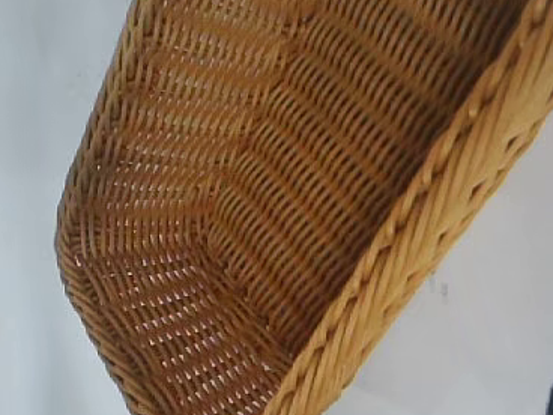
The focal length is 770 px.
distance from camera to point (365, 200): 0.371 metres
distance from camera to point (250, 71): 0.411 metres
distance from camera to point (477, 336): 0.334 metres
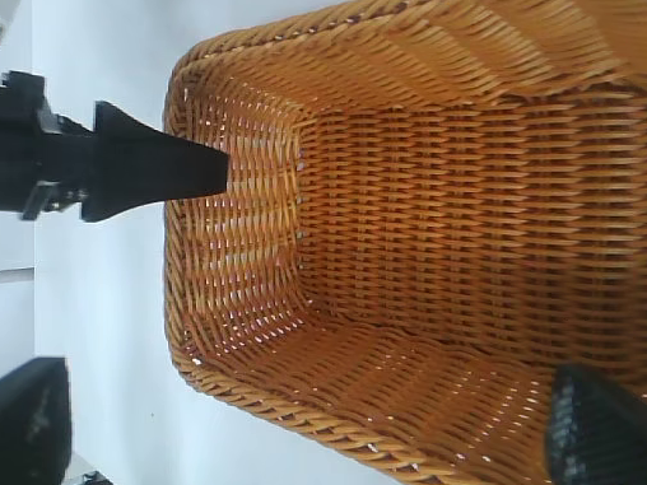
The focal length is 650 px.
distance from camera to point (419, 315): 0.367 metres
distance from camera to point (291, 217): 0.435 metres
distance from camera to point (357, 200): 0.399 metres
